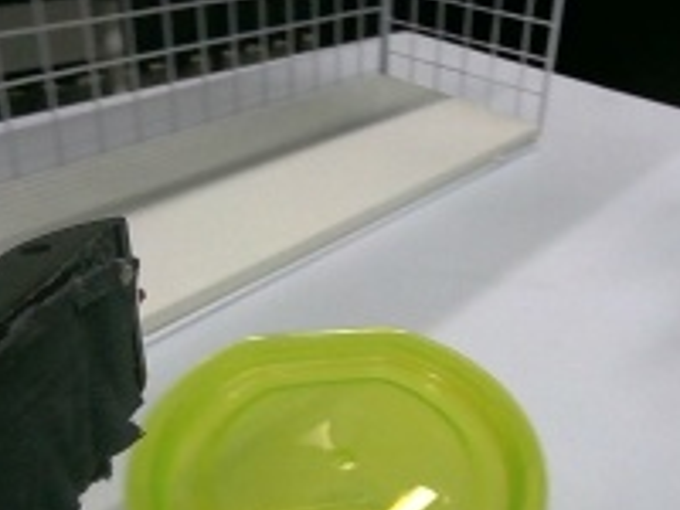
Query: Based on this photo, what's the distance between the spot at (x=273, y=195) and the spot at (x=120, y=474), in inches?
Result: 7.6 inches
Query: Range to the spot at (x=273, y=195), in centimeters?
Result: 42.5 centimeters
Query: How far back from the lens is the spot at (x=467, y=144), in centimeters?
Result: 50.1 centimeters
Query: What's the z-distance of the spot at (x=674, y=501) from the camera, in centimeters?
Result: 25.7 centimeters
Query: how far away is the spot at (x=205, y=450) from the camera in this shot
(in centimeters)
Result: 19.9 centimeters
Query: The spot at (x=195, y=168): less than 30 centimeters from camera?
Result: No
